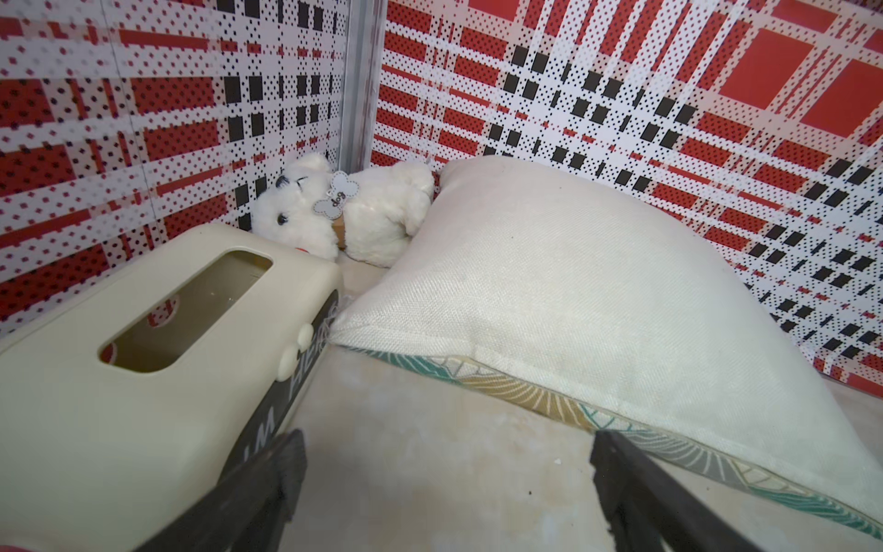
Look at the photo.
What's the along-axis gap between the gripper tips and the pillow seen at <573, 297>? 0.126 meters
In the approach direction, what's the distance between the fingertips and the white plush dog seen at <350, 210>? 0.292 meters
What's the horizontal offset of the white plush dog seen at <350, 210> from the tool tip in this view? 0.112 meters to the left
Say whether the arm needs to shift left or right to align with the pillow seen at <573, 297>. right
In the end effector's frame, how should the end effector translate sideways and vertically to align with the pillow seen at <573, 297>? 0.090 meters to the right and 0.025 meters down
